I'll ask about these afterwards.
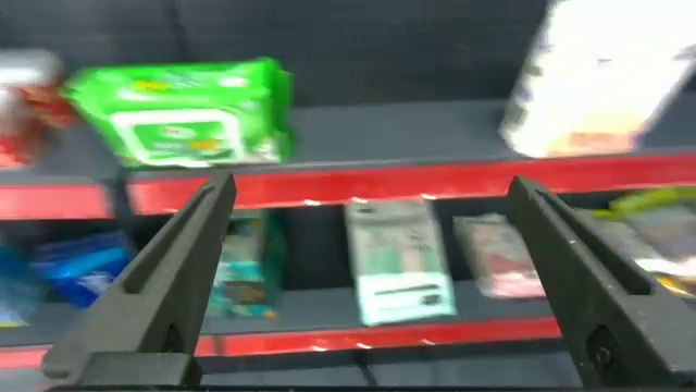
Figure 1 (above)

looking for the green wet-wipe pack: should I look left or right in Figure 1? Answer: left
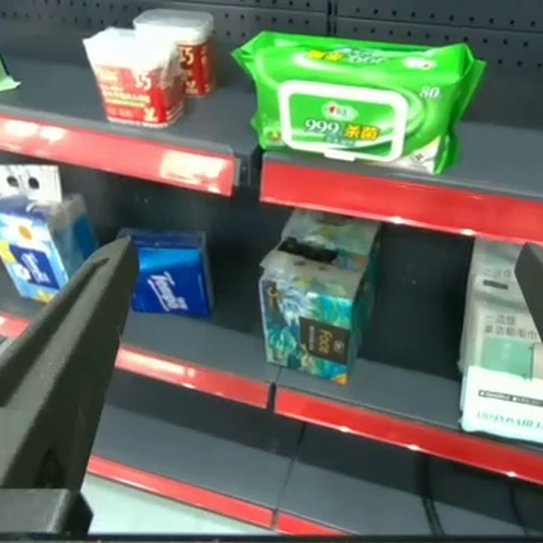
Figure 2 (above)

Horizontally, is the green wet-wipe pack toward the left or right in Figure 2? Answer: right
